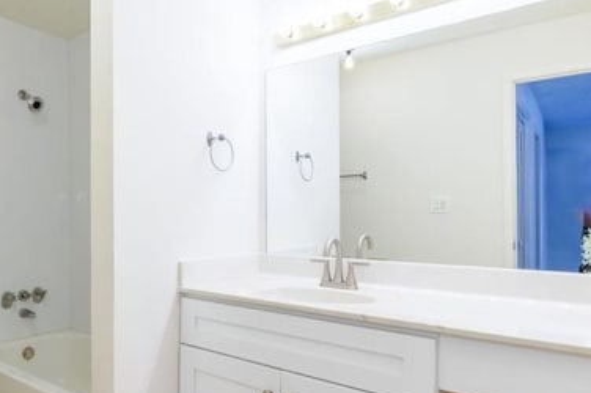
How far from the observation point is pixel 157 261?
1555mm

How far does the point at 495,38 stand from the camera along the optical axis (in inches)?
69.2

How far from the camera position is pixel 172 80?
165 centimetres

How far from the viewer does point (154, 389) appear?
1.53m

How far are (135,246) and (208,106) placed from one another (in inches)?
26.5

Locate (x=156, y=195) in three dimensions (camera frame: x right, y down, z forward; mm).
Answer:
(-500, -3, 1561)

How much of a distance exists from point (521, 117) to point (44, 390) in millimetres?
2154

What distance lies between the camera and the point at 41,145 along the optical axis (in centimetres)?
274

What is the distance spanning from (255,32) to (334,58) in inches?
16.4

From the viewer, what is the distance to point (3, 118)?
254 centimetres

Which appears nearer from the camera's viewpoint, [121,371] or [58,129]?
[121,371]

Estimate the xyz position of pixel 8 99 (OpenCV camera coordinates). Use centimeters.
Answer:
(-177, -60, 257)

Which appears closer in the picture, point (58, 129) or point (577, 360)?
point (577, 360)

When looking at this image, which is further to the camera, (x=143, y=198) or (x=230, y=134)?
(x=230, y=134)

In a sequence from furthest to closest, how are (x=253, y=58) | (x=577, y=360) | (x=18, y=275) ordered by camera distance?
(x=18, y=275)
(x=253, y=58)
(x=577, y=360)

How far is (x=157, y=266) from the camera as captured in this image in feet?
5.10

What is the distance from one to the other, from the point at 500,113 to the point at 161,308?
1377mm

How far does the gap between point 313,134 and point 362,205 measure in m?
0.41

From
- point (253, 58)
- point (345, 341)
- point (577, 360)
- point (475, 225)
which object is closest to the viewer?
point (577, 360)

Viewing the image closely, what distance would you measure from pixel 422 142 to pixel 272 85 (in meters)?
0.72

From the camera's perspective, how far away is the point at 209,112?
1842 millimetres

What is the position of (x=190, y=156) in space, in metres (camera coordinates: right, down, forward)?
(-0.41, -0.16, 1.73)

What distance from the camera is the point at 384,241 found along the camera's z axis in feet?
6.23
